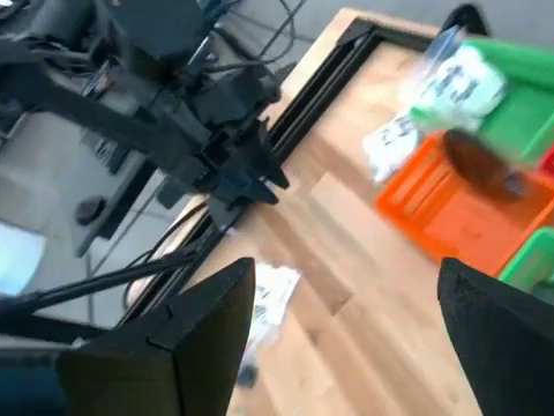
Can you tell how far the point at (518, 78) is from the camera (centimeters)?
Estimated at 40.3 centimeters.
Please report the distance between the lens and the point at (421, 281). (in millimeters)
About 400 millimeters.
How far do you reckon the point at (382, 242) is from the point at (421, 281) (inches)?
About 2.9 inches.
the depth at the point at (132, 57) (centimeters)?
Approximately 31.2 centimeters.
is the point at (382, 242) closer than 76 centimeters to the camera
yes
